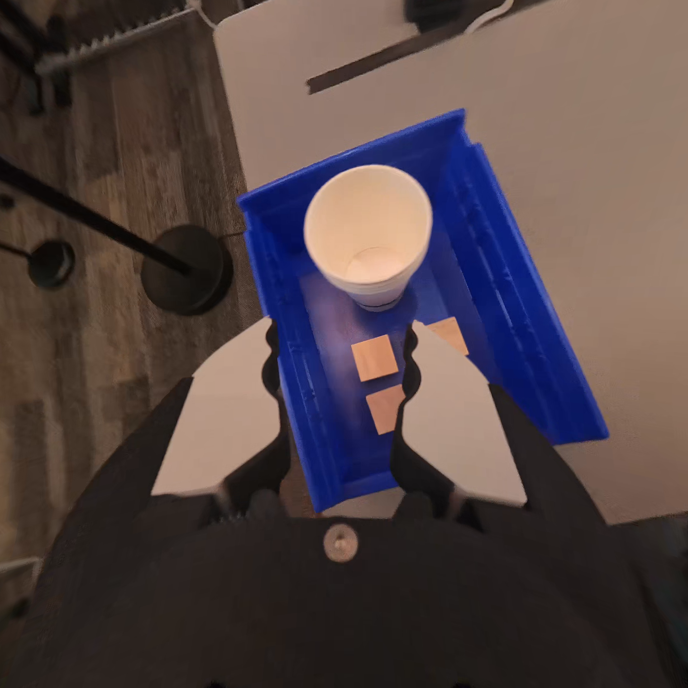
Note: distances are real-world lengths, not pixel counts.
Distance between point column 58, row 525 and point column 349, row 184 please 180.1 centimeters
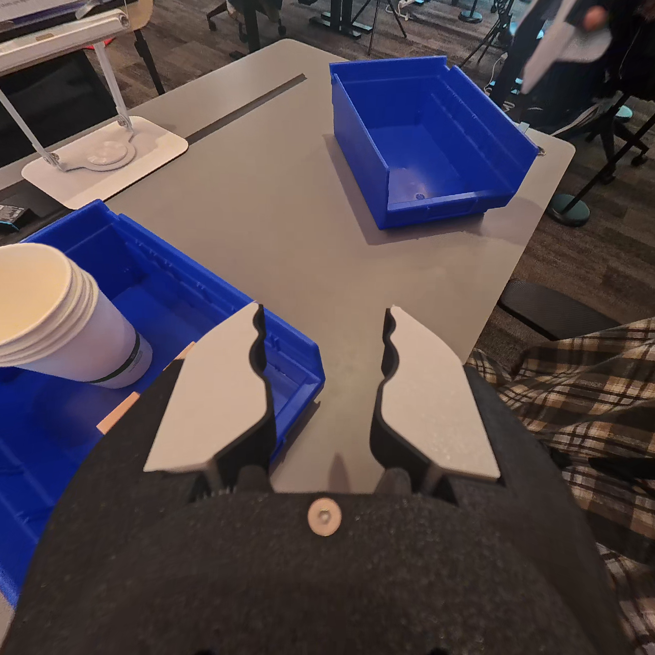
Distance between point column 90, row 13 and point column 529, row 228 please 66.8 centimeters
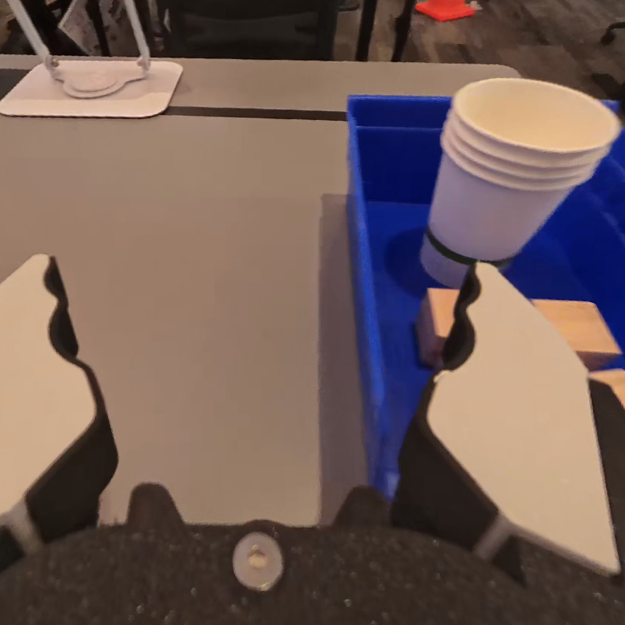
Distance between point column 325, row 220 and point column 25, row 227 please 28.6 centimeters
